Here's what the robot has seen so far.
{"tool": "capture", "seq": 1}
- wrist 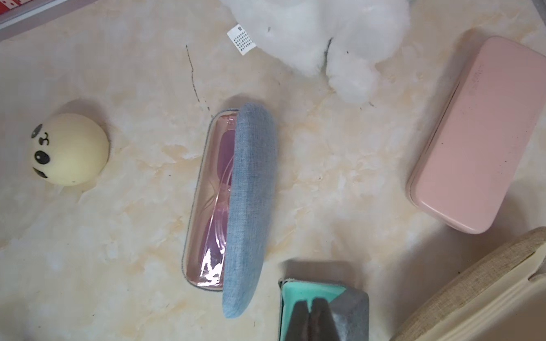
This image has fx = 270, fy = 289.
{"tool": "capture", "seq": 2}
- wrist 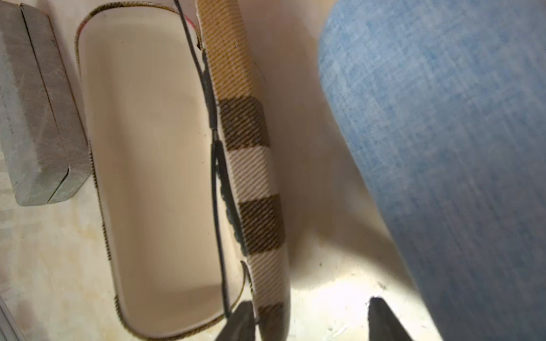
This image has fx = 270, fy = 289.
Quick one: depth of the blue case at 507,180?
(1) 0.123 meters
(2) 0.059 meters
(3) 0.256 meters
2
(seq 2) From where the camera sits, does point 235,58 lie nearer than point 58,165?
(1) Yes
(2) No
1
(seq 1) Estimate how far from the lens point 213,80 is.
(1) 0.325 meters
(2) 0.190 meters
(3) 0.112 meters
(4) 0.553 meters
1
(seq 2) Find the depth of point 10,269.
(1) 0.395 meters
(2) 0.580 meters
1
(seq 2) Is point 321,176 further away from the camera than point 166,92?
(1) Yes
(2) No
2
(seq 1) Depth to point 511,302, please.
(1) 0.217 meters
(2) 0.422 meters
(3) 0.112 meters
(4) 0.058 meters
1
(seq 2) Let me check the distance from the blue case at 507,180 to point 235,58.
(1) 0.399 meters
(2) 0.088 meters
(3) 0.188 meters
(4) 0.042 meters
2
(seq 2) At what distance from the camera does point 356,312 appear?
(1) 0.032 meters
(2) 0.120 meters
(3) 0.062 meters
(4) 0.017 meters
2
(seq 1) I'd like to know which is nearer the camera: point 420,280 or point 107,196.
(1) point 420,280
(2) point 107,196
1
